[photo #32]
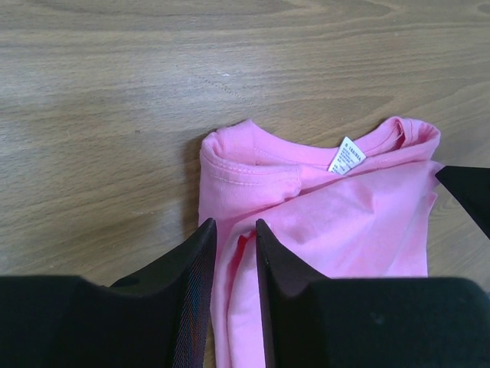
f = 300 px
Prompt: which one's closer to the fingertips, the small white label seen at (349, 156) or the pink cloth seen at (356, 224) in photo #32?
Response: pink cloth

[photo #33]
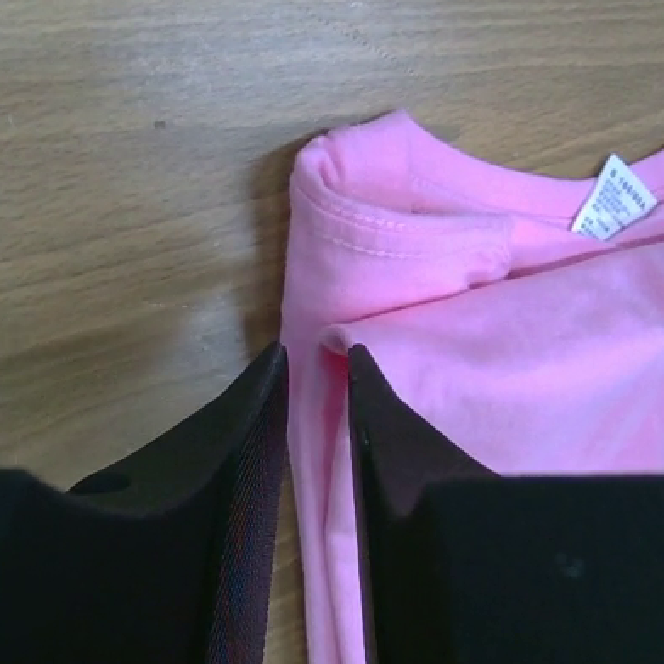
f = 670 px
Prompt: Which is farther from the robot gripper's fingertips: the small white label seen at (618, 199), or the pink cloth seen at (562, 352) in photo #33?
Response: small white label

